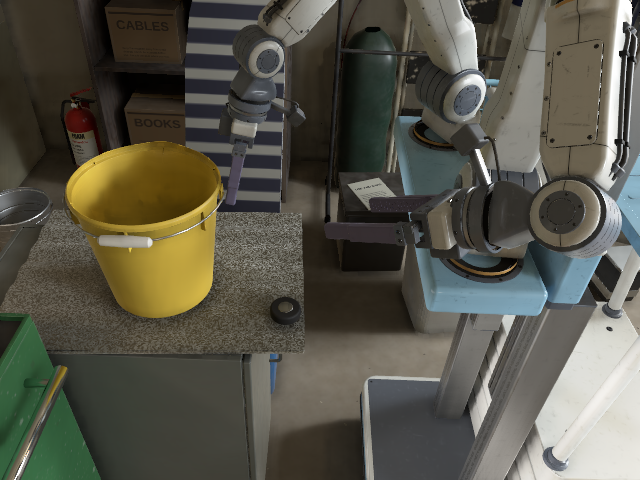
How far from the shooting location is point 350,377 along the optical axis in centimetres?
203.0

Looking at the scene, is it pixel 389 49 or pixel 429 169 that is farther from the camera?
pixel 389 49

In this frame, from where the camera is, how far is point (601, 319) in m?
1.469

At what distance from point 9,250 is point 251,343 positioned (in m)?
0.641

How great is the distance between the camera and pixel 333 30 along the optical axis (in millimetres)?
2720

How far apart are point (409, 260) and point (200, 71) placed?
115.2cm

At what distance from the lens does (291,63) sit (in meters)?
2.801

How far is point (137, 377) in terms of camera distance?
42.61 inches

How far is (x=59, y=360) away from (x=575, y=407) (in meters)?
1.120

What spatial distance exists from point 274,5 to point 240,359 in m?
0.633

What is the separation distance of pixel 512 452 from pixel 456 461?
15.10 inches

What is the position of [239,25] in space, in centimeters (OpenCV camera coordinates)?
(-32.4, -86.3, 218.5)

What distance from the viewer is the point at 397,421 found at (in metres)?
1.648

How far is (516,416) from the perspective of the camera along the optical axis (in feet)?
3.678

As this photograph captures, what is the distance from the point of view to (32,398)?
0.949 meters

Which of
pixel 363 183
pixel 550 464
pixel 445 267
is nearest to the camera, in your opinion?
pixel 445 267

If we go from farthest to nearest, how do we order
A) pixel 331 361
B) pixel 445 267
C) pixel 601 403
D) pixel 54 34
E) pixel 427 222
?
pixel 54 34 → pixel 331 361 → pixel 601 403 → pixel 445 267 → pixel 427 222

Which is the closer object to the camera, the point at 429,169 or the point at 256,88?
the point at 256,88

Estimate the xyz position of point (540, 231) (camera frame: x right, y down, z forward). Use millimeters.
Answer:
(192, -7, 474)

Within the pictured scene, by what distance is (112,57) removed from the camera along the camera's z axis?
2505 mm

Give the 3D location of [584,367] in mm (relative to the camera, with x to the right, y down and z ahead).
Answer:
(652, 314, 1340)

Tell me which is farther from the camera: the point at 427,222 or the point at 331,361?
the point at 331,361

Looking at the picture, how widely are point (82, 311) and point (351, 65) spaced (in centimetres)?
179.8
